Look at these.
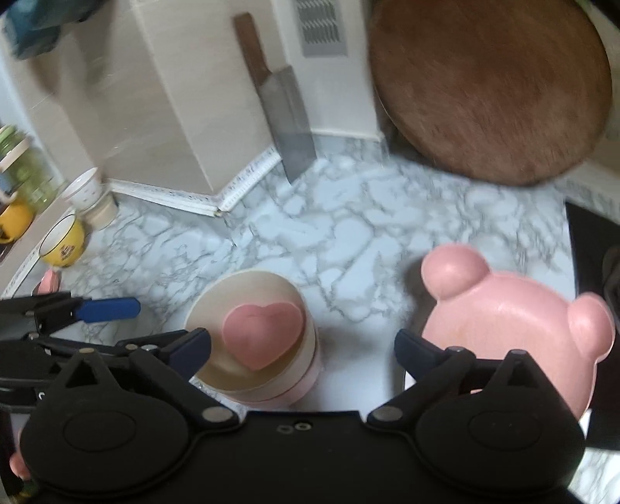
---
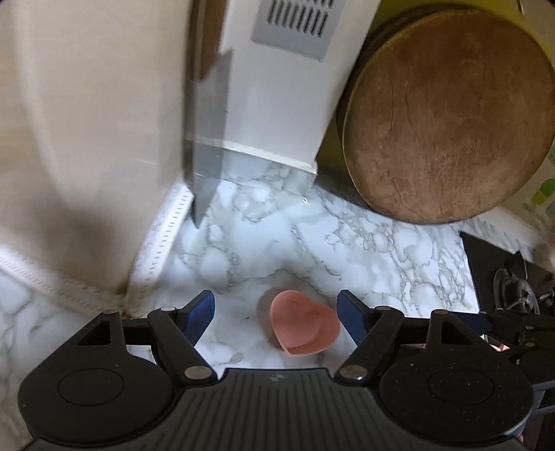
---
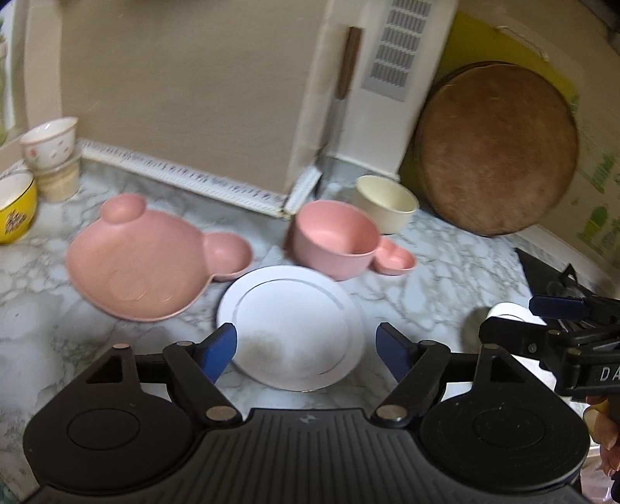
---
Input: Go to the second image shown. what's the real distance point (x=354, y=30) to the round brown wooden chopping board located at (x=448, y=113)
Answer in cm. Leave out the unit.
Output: 15.0
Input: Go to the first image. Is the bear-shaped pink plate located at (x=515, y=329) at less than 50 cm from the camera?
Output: yes
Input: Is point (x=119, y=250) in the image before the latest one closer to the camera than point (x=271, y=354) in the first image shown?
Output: yes
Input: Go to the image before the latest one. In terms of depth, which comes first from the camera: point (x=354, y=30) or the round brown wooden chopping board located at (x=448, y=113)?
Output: point (x=354, y=30)
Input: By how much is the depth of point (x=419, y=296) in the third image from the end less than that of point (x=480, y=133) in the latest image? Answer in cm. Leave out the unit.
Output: 11.3
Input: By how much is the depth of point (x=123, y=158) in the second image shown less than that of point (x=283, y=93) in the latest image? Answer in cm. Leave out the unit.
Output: 13.7
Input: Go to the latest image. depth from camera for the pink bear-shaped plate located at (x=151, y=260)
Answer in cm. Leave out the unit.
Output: 32.3
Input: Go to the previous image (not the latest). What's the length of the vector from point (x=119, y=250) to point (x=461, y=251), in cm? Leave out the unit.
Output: 55.2
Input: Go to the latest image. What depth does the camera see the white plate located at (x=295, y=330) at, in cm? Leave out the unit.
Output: 30.3
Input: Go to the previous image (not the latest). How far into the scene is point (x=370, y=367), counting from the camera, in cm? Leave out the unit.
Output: 6.0
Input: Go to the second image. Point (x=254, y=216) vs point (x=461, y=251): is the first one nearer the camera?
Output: yes
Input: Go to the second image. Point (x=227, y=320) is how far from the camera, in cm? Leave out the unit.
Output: 25.7
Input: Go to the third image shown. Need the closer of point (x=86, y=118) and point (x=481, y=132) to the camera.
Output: point (x=86, y=118)
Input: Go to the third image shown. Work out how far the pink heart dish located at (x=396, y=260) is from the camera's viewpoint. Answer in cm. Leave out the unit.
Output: 43.0
